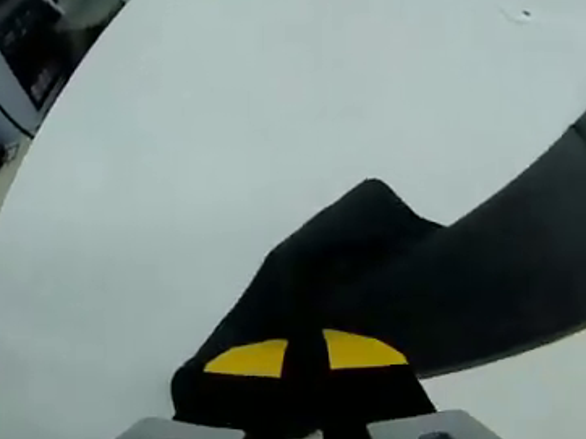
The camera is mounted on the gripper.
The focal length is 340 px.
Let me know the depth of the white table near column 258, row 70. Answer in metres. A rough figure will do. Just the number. 0.23
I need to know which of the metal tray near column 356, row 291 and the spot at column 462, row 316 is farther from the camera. not visible
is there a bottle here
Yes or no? no
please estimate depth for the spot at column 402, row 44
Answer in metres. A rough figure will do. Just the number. 0.23
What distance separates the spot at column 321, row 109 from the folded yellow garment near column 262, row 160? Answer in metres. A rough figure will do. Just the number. folded yellow garment not visible
